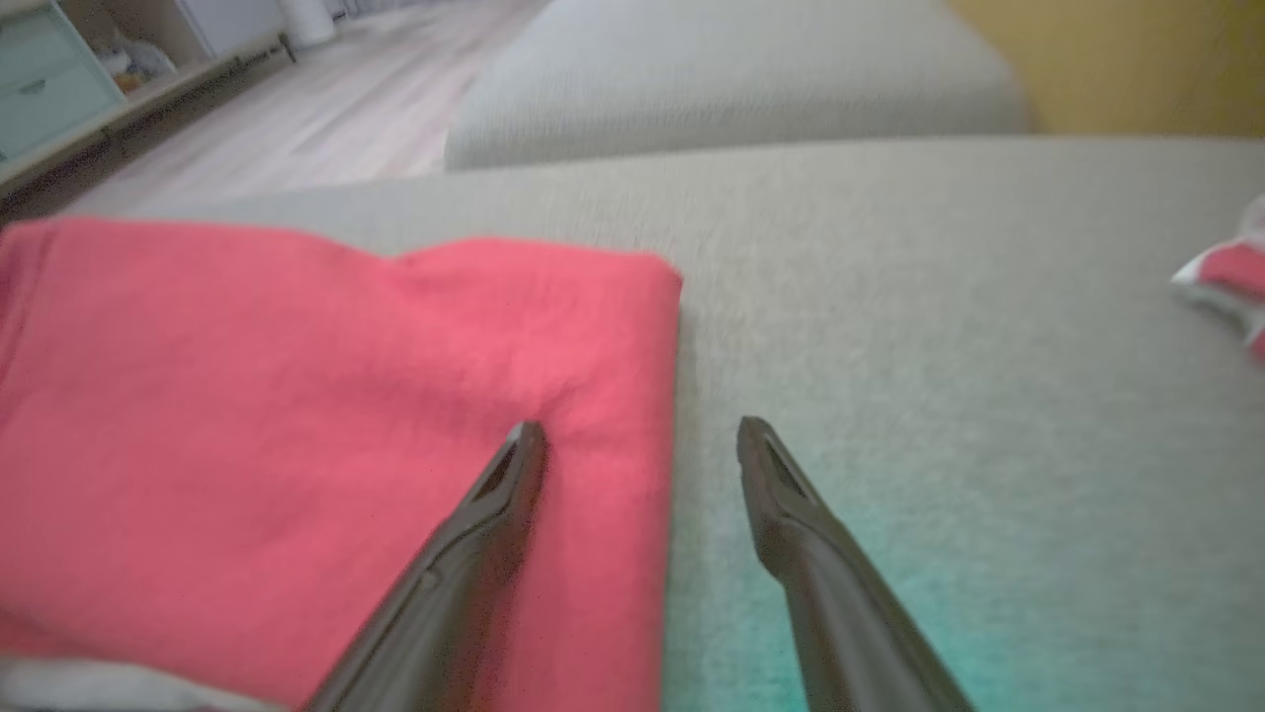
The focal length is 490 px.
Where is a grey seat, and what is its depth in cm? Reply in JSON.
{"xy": [630, 75], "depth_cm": 44.0}
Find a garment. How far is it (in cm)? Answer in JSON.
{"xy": [270, 384], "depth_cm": 11.5}
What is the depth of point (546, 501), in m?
0.100
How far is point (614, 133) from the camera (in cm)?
42.9
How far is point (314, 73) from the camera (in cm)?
209.6
